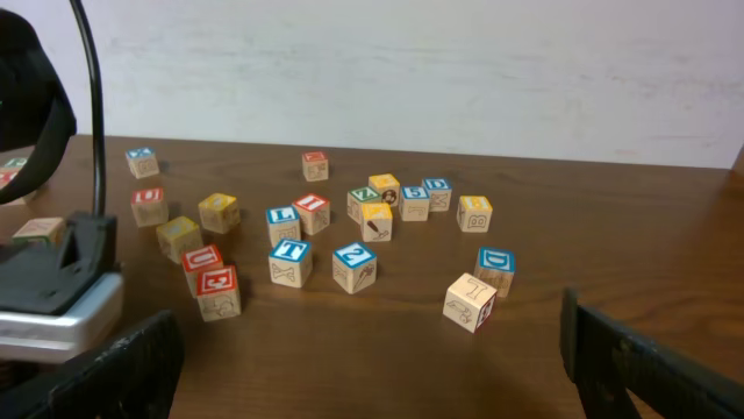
How wide should I open the fingers to get around the cube at (291, 257), in inches? Number only.
Answer:
1.4
Not the pixel distance, the real one: how far is the pale block at (179, 234) from the cube at (291, 257), in inches? Number only.
Answer:
4.5
